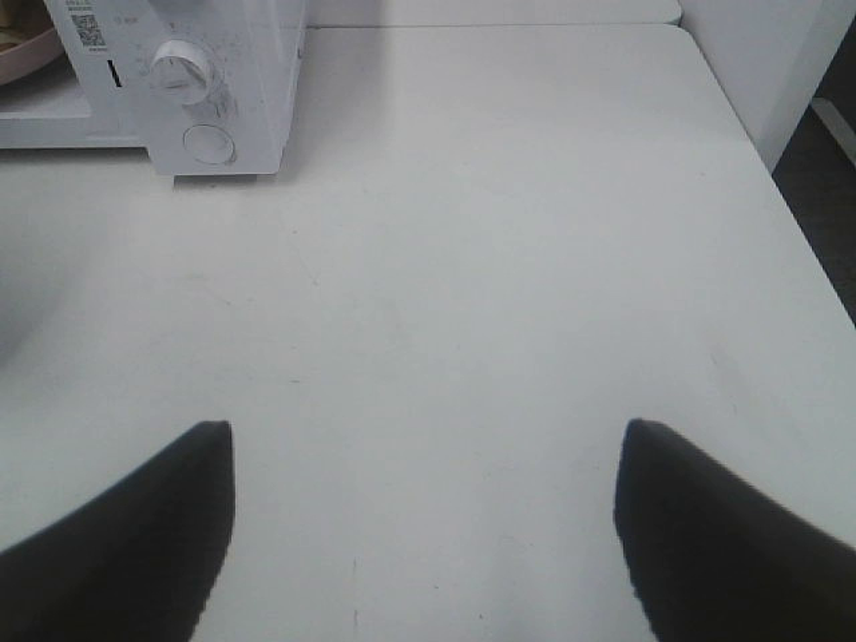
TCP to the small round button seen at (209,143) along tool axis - 15.6 inches
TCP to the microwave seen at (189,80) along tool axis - 13.8 inches
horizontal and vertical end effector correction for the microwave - 5.7 inches to the left and 1.8 inches up
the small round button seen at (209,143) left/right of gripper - left
